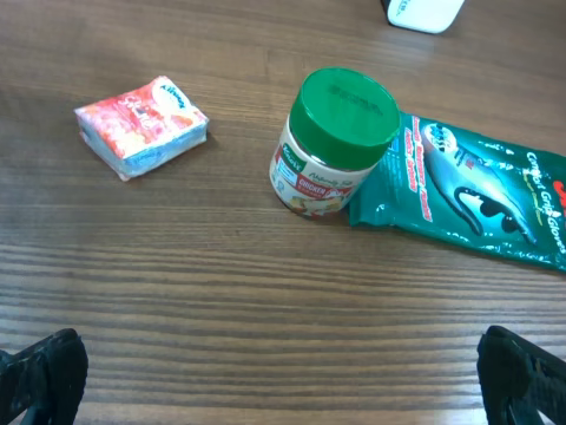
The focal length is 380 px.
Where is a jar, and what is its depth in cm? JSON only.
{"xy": [339, 133], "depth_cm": 21.9}
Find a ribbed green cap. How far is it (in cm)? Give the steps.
Pixel: (344, 111)
Endpoints: (301, 91), (387, 145)
Size in the image = sqrt((387 - 301)**2 + (145 - 91)**2) = 102 px
Physical size ~ 6.0 cm
Depth = focal length * physical size / size in the image = 380 * 6.0 / 102 = 22.4 cm
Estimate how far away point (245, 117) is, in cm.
32.1
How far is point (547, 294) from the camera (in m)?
0.306
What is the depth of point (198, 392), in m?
0.208
